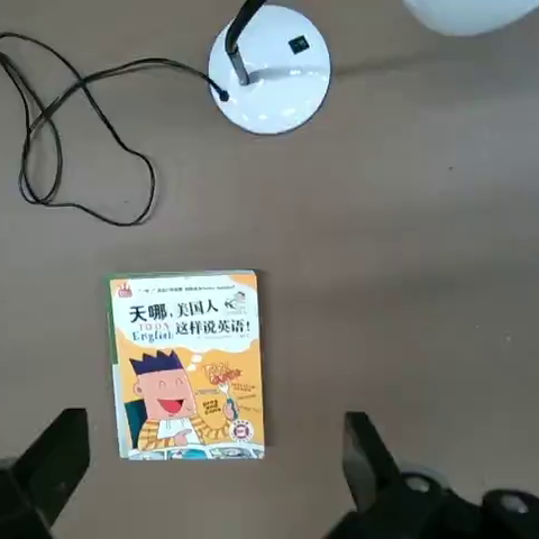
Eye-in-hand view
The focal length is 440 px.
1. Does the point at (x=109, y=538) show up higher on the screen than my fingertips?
nope
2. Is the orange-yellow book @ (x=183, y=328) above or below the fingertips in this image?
above
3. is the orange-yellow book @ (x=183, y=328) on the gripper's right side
nope
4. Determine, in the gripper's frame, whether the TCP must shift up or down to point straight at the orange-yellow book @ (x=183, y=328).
down
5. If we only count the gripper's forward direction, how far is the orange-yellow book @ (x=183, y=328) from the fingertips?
roughly 374 millimeters
